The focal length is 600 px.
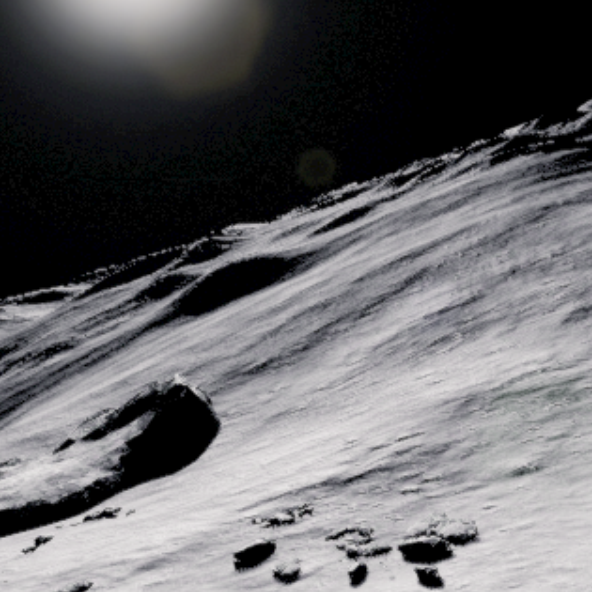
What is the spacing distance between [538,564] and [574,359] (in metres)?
19.4

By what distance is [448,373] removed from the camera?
38.1 m

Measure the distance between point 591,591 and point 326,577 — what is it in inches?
271

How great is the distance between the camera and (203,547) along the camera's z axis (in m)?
22.1

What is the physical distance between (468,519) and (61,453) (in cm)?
4393

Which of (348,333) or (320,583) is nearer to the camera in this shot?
(320,583)

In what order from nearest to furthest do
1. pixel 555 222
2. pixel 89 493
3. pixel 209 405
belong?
1. pixel 89 493
2. pixel 209 405
3. pixel 555 222

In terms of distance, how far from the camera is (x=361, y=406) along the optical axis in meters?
38.7

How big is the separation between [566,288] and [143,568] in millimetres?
38054

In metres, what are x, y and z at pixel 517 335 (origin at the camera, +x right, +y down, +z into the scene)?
(15.55, 2.67, 40.72)

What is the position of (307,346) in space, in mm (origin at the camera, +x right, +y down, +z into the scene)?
(1750, 5501, 69987)

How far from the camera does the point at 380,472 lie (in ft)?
82.2

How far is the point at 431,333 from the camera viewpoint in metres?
52.1

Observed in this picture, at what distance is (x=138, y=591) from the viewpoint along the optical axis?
1960 cm

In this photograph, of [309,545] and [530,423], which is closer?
[309,545]

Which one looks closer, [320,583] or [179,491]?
[320,583]

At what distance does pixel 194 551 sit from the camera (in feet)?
72.0

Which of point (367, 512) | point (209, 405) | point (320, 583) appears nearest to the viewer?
point (320, 583)

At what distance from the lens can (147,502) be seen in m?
34.0

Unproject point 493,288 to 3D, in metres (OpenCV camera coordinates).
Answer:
(19.47, -0.81, 57.00)

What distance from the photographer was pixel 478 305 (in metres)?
53.7

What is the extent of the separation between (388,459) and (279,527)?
19.9ft

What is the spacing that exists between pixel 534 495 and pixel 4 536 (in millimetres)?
30480
